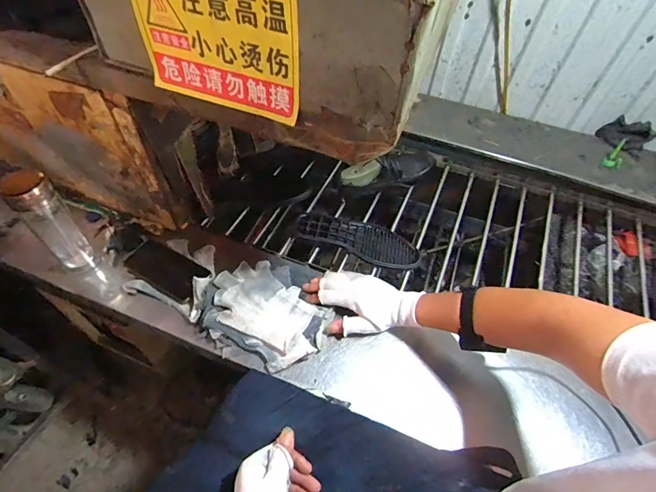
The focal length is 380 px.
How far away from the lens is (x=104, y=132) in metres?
0.626

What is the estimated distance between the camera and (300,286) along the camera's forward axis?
2.347ft

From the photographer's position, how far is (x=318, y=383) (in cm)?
62.7

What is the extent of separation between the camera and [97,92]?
560 mm

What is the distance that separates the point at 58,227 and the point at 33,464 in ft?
3.271

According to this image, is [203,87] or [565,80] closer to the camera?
[203,87]

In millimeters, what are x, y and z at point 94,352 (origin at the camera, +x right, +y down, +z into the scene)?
(-730, 331, 1185)

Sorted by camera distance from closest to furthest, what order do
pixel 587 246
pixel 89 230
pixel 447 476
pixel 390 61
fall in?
pixel 390 61 → pixel 447 476 → pixel 89 230 → pixel 587 246

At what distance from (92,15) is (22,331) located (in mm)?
1029

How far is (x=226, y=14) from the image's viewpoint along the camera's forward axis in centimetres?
38.7

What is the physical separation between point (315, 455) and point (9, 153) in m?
0.873

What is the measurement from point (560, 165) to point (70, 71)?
1.083 metres

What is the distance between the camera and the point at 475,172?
1.030 meters

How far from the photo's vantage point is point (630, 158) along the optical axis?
1079 millimetres

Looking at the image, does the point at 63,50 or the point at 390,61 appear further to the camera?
the point at 63,50

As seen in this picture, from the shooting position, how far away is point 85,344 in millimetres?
1173

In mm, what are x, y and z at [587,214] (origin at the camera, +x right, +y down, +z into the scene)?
(693, -84, 1014)

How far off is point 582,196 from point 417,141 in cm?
45.4

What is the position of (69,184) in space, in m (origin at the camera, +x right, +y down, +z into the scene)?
(-0.558, -0.133, 0.819)

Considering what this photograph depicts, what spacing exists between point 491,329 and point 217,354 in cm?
43.5

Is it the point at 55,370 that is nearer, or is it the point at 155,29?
the point at 155,29

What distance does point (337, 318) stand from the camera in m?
0.679

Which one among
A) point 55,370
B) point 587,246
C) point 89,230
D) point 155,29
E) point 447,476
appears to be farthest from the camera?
point 55,370
